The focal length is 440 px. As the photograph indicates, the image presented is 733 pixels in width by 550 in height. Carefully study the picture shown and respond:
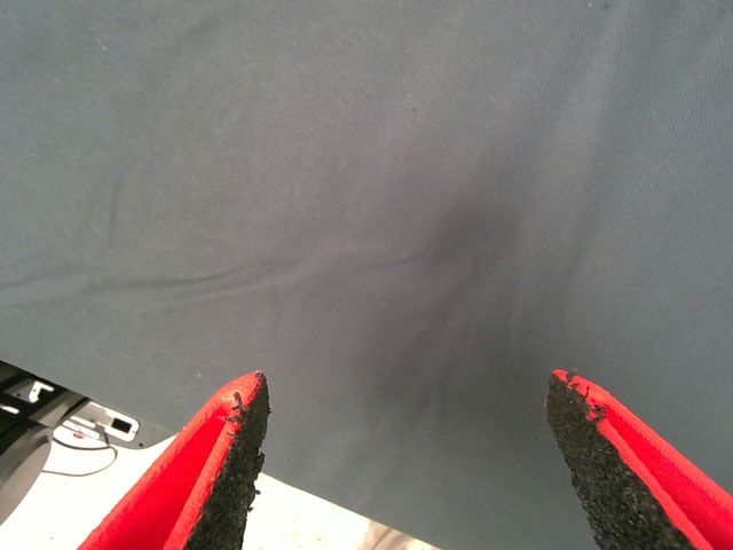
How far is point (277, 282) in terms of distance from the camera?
19.7cm

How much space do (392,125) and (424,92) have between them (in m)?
0.017

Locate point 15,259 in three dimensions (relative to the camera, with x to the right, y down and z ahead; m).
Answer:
(-0.157, -0.010, 0.193)

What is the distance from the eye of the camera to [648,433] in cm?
7.3

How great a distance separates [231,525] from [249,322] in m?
0.136

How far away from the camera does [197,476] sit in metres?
0.069

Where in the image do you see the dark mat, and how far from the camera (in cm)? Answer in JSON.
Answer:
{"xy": [344, 172], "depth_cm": 17.9}

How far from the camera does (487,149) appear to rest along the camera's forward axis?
17.5 cm

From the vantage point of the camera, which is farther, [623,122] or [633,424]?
[623,122]

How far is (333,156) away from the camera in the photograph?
0.177 metres

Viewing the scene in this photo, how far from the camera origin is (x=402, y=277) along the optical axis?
196 mm

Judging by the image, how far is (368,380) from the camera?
0.215 m

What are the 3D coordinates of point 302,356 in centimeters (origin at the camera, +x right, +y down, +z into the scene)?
(-3.2, 3.5, 21.0)

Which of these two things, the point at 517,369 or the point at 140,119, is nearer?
the point at 140,119

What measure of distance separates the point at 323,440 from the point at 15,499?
0.503 m

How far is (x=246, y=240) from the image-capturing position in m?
0.190

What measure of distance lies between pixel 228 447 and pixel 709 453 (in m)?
0.263

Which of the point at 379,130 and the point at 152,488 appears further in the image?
the point at 379,130
